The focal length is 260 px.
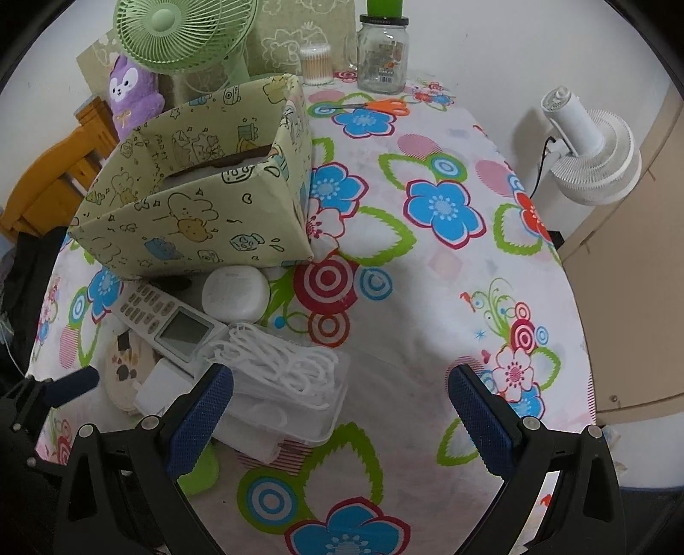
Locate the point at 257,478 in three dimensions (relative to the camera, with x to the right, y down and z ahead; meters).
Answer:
(-0.057, 0.129, 0.142)

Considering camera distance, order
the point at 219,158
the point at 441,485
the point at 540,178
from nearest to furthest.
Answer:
1. the point at 441,485
2. the point at 219,158
3. the point at 540,178

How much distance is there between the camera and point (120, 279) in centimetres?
21.2

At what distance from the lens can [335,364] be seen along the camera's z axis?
0.150 meters

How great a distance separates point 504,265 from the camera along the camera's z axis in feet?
0.646

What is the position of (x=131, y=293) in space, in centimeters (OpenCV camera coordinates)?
(-18.3, 0.1, 17.7)

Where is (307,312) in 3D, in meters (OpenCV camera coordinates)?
(-0.024, 0.015, 0.190)

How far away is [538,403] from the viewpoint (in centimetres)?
14.9

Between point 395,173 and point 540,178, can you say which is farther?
point 540,178

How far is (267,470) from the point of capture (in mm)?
145

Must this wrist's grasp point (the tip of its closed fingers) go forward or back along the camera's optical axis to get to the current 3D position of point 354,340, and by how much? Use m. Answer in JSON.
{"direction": "forward", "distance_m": 0.051}

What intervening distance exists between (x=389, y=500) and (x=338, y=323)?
13.2 cm

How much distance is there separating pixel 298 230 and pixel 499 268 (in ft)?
0.553

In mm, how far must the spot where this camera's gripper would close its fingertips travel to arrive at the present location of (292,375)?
30

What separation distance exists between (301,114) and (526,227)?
237mm

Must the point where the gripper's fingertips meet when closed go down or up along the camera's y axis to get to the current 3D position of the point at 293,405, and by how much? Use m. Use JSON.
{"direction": "down", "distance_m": 0.027}

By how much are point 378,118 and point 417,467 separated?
0.381m

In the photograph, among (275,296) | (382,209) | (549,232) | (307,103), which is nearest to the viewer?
(275,296)

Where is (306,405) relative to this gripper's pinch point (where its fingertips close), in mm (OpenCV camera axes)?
(-19, 24, 1)

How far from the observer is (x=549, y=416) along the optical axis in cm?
14.3

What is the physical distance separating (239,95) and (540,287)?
0.328 metres

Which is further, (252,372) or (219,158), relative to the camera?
(219,158)

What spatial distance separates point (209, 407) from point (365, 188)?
222 mm

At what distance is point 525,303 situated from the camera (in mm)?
182

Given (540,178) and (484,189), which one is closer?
(484,189)

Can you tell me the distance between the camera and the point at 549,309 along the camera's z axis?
0.584 ft

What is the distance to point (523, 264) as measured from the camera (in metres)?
0.197
